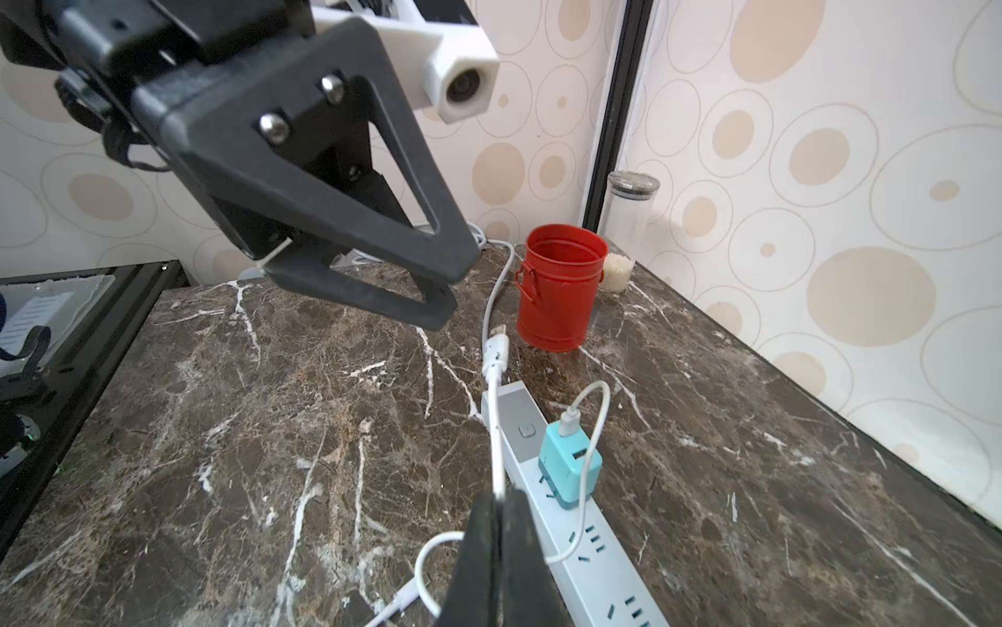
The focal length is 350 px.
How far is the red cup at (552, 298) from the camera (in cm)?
41.1
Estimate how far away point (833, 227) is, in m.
0.408
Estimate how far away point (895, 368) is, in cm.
37.7
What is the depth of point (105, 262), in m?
0.491
